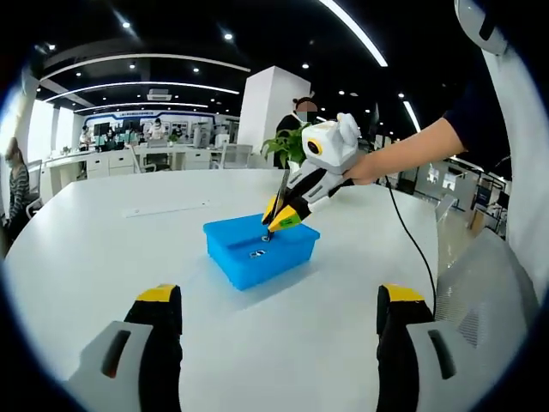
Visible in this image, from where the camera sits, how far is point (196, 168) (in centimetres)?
248.1

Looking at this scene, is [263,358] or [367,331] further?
[367,331]

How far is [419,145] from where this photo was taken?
0.699 feet

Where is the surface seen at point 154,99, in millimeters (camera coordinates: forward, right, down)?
(4032, -3926, -3399)

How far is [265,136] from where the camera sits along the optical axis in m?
3.135

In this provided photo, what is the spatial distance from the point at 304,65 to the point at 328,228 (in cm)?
378.3

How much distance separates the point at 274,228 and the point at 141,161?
3433 mm

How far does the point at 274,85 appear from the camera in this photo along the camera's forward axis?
9.376 ft

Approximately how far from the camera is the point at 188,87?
4003 millimetres

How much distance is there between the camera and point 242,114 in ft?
11.685

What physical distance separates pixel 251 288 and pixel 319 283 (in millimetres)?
104

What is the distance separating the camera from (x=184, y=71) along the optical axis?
3.163 metres

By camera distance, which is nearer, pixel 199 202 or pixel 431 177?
pixel 199 202

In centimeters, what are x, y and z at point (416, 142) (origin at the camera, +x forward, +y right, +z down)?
(21.7, 22.5, -10.5)

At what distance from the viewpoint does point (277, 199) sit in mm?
278

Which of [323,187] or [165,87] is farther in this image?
[165,87]

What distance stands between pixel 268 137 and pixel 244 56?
1915 millimetres

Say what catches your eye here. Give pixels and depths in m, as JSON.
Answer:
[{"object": "container", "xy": [257, 248], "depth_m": 0.327}]
